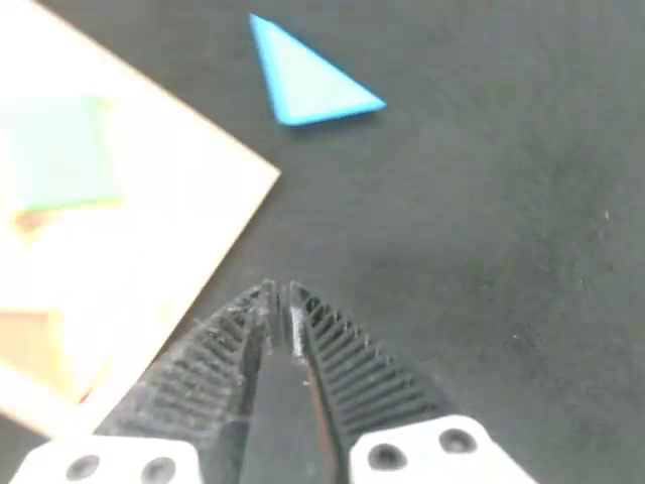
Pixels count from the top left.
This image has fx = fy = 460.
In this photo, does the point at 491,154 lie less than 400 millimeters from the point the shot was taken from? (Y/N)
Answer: Y.
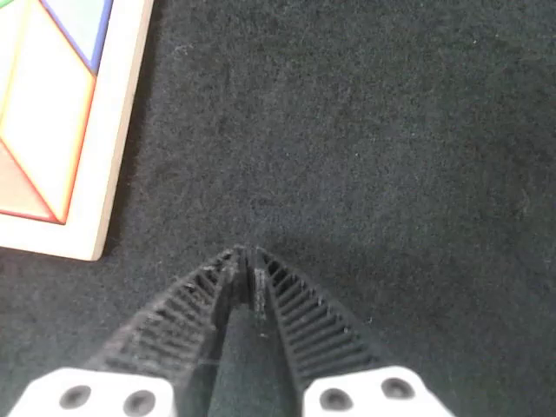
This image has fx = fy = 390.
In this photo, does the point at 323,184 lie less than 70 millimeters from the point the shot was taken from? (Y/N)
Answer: N.
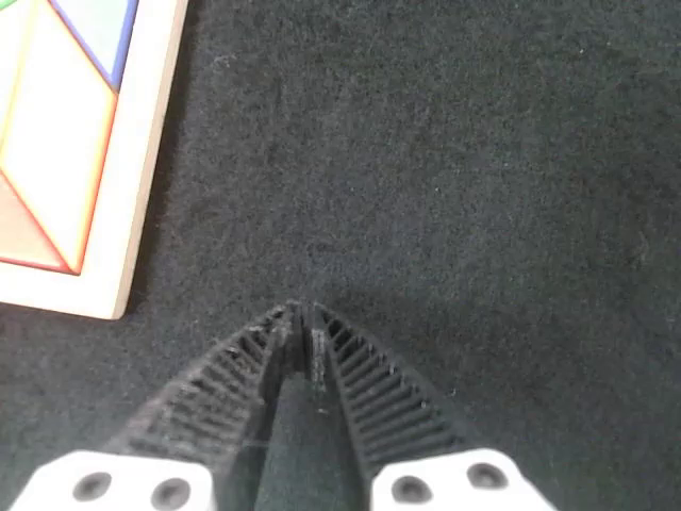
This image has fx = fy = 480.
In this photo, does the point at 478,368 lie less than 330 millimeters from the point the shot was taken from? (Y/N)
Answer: Y.
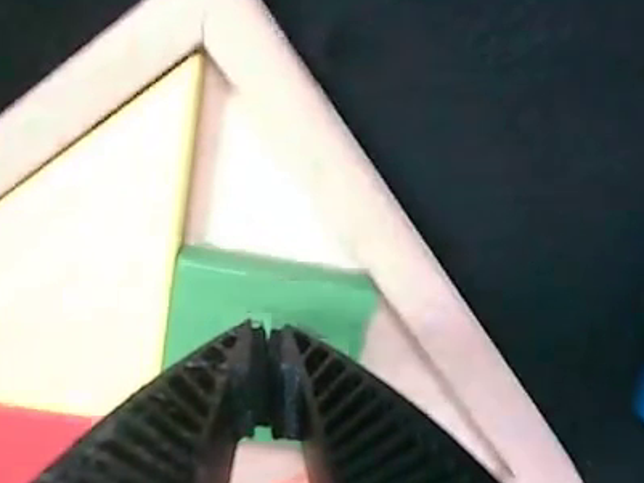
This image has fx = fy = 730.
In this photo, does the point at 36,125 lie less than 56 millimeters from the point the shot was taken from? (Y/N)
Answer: N.
